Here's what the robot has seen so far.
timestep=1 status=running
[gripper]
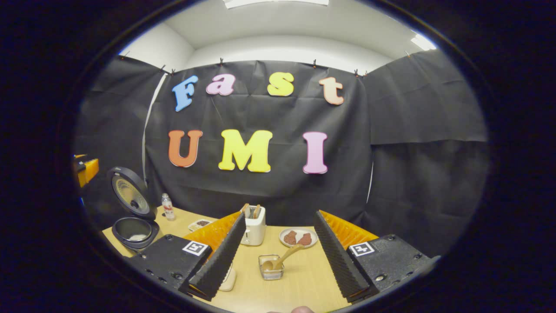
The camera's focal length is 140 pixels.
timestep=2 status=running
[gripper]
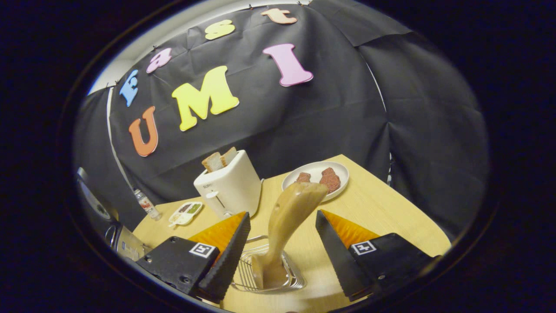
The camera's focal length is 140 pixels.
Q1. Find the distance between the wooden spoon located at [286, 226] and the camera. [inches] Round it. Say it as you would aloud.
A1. Four inches

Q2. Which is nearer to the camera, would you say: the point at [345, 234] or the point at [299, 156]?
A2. The point at [345, 234]

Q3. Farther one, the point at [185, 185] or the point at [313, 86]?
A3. The point at [185, 185]

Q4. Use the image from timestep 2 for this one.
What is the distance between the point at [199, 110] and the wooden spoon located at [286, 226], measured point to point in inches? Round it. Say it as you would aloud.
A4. Twenty-nine inches

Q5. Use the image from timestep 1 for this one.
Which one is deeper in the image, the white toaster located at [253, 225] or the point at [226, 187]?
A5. The point at [226, 187]

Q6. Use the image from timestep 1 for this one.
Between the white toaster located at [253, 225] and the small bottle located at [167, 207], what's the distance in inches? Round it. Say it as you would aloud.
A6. Twenty-one inches

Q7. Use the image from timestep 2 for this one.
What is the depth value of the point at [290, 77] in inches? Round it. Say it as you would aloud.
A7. Twenty-two inches

